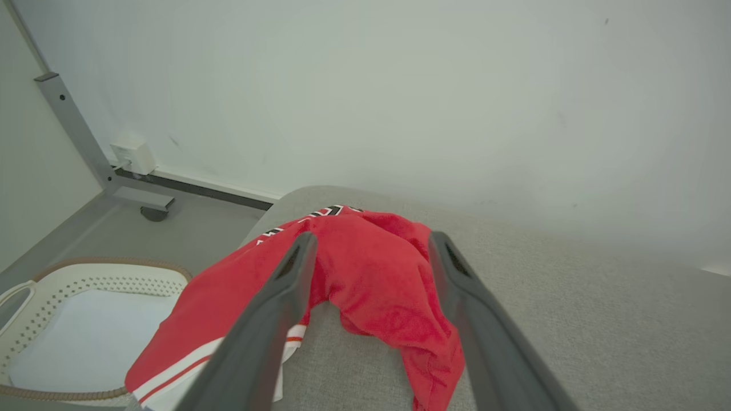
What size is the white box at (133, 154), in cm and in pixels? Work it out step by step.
Actual span ≈ 12.5 cm
Opposite edges: (122, 133), (144, 175)
Span in the image = √((144 - 122)² + (175 - 133)²) = 47 px
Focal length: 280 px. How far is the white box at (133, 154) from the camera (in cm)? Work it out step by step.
Distance from the camera = focal length · actual span / span in the image = 280 · 12.5 / 47 = 74.5 cm
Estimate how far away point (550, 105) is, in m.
0.495
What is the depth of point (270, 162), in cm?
71.6
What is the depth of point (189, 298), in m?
0.236
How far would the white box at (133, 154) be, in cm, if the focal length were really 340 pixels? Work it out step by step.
Distance from the camera = focal length · actual span / span in the image = 340 · 12.5 / 47 = 90.4 cm
